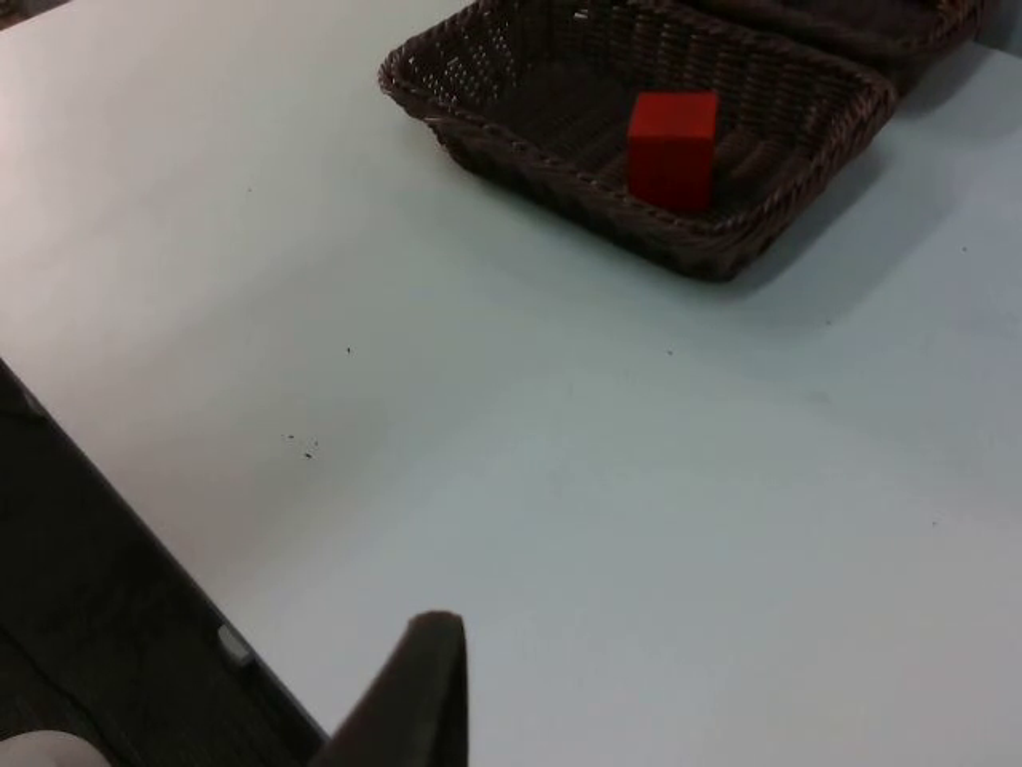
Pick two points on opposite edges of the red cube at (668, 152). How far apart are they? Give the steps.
Real span ≈ 4.8 cm
Endpoints: (628, 152), (713, 152)
Apparent span = 713 - 628 = 85 px
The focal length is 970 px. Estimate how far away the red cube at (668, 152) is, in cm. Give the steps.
Depth = focal length · real span / apparent span = 970 · 4.8 / 85 = 54.8 cm
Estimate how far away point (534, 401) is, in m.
0.52
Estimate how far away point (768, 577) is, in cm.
44.0
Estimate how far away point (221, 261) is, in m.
0.62
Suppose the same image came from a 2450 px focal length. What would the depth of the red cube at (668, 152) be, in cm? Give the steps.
Depth = focal length · real span / apparent span = 2450 · 4.8 / 85 = 138.4 cm
